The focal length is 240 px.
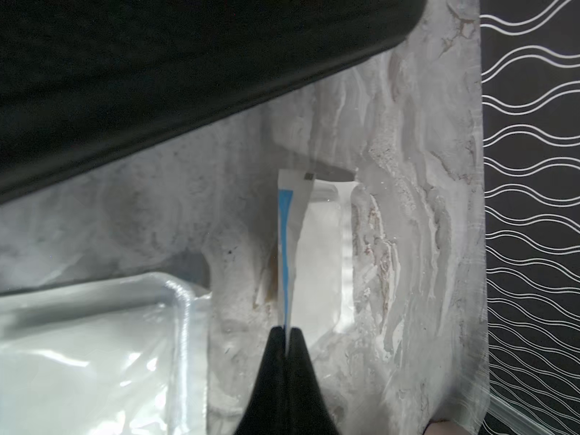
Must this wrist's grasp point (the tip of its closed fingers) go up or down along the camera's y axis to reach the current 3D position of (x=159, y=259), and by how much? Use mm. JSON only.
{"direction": "up", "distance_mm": 30}

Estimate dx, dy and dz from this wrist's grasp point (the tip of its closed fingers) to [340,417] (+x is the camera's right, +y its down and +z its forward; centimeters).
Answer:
(4.4, 11.6, 12.1)

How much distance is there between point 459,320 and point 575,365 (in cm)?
26.9

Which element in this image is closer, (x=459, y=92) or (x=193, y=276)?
(x=193, y=276)

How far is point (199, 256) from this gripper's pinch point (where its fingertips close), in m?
0.053

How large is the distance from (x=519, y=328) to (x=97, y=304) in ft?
2.147

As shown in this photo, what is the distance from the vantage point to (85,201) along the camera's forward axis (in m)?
0.084

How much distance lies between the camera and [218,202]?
113mm

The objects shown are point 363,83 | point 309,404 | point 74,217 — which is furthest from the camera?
point 363,83

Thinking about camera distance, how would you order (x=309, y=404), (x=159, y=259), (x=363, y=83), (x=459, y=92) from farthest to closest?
(x=459, y=92)
(x=363, y=83)
(x=159, y=259)
(x=309, y=404)

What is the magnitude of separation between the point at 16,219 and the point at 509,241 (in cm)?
52.7

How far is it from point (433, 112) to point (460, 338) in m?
0.354

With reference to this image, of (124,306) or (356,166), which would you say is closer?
(124,306)

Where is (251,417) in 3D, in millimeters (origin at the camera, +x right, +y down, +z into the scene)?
(-9, 44, 59)

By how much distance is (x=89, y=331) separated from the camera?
0.093 meters

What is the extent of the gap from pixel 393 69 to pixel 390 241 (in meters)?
0.126

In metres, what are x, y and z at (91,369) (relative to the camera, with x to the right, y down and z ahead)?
(-0.076, 0.055, 0.096)

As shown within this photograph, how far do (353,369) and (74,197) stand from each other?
22.7 cm

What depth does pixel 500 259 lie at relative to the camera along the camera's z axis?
16.20 inches

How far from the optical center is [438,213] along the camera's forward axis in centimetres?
25.7

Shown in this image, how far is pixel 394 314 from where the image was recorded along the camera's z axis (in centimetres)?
24.3

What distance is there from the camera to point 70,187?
0.265 feet

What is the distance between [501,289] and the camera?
1.463 ft

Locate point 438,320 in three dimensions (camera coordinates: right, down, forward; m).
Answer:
(0.190, 0.123, 0.318)

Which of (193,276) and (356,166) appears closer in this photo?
(193,276)

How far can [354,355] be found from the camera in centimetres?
21.2

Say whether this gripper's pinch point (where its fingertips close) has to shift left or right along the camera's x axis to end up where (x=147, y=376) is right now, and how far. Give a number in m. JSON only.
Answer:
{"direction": "left", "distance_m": 0.062}
